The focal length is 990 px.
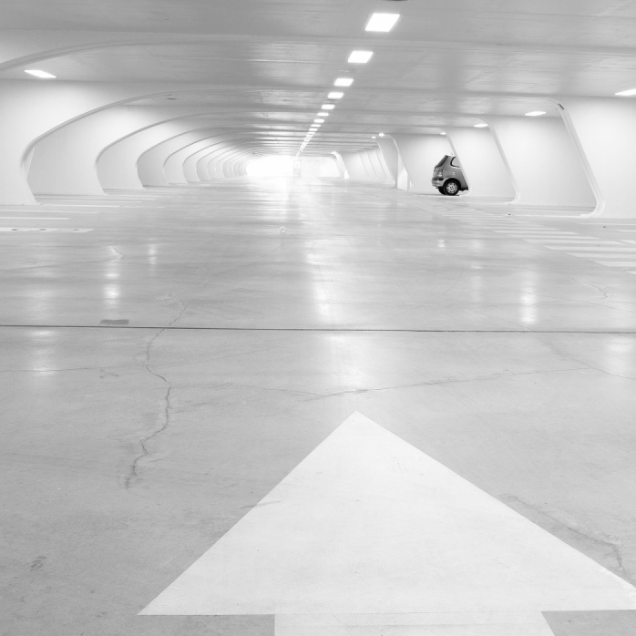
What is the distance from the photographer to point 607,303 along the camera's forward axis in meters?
10.9

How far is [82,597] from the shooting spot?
3.42 meters

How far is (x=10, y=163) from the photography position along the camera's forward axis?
1065 inches

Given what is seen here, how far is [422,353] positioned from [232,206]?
82.3ft

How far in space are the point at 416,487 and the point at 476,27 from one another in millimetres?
14727

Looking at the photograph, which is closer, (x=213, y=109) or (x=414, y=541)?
(x=414, y=541)

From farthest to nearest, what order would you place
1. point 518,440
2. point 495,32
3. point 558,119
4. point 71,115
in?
point 558,119 > point 71,115 > point 495,32 > point 518,440

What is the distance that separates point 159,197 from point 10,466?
33965mm

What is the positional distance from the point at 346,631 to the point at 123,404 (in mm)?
3152

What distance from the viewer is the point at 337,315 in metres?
9.62

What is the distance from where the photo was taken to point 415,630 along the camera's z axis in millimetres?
3205

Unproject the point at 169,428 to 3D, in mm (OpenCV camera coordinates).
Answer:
(-818, 611, 5539)

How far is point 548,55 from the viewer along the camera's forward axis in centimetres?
2147

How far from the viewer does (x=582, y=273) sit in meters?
13.9

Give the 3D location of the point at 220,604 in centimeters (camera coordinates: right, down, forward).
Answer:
(-33, 97, 339)

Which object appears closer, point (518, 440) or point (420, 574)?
point (420, 574)

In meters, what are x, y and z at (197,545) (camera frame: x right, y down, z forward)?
(-0.47, 0.88, 3.91)

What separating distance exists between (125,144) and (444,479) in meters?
43.4

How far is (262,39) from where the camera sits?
1979 cm

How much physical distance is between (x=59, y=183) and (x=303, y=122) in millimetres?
13937

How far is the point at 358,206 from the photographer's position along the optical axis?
3381 centimetres

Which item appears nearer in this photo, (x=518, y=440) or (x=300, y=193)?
(x=518, y=440)

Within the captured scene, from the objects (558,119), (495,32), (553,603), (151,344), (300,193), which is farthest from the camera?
(300,193)
